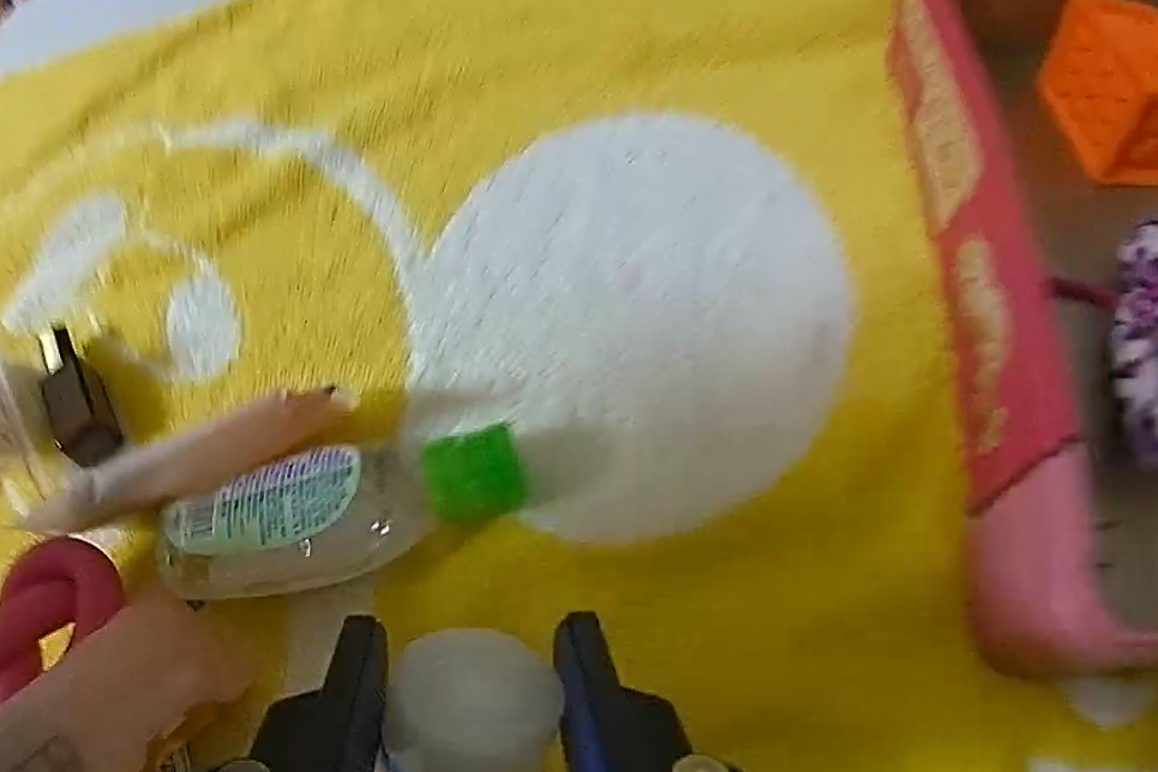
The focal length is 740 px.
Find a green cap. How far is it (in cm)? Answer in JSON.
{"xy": [471, 477], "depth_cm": 17.4}
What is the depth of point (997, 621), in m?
0.13
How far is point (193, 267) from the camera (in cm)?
23.7
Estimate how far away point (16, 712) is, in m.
0.13
